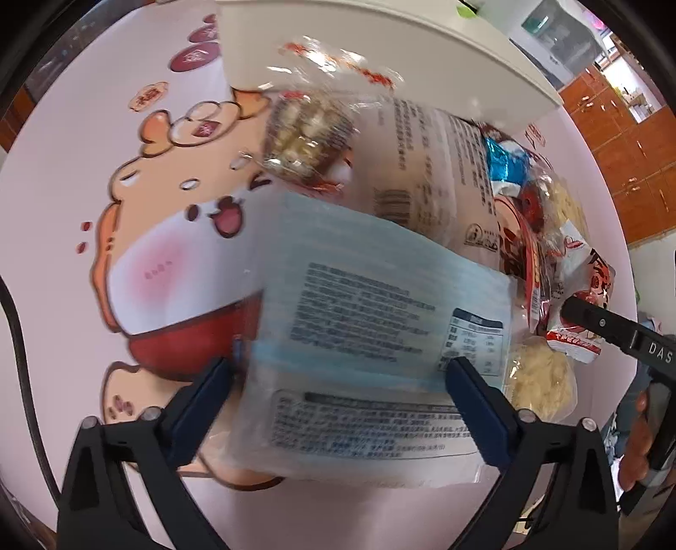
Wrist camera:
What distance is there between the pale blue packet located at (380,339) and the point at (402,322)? 11mm
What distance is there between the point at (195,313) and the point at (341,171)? 109mm
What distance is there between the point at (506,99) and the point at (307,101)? 185mm
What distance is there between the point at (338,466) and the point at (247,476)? 56mm
